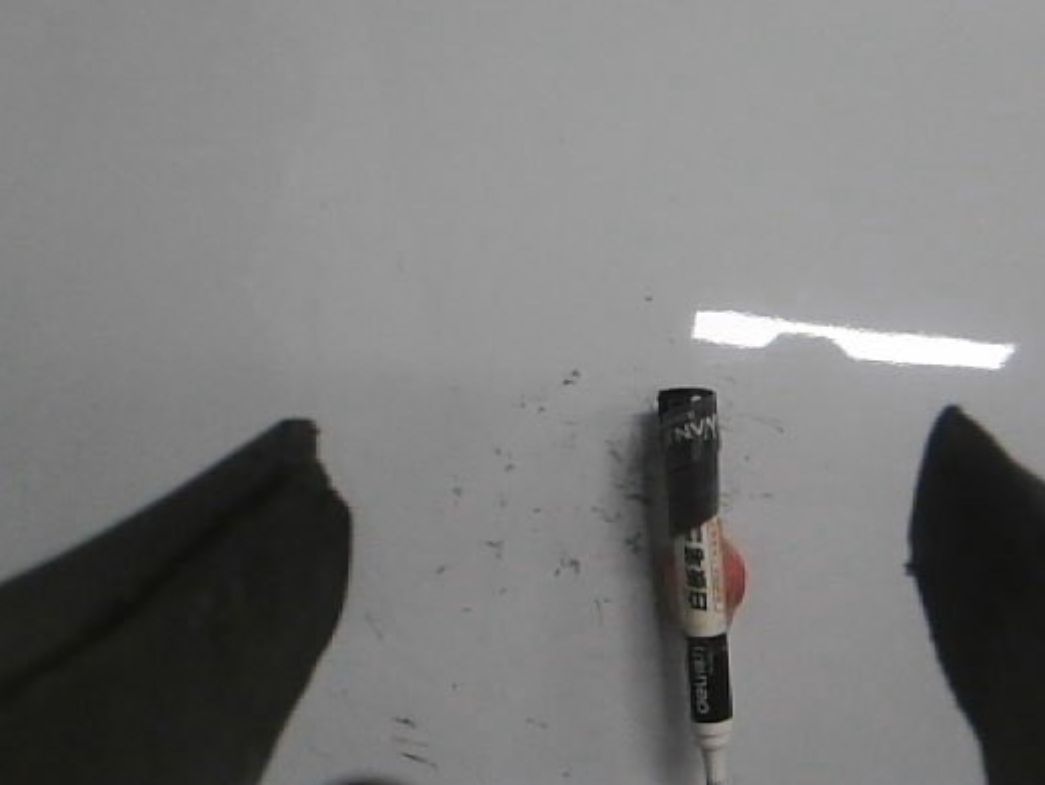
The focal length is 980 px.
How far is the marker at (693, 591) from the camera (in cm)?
33.4
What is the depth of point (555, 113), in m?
0.392
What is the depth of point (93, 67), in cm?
39.5
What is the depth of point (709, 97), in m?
0.392
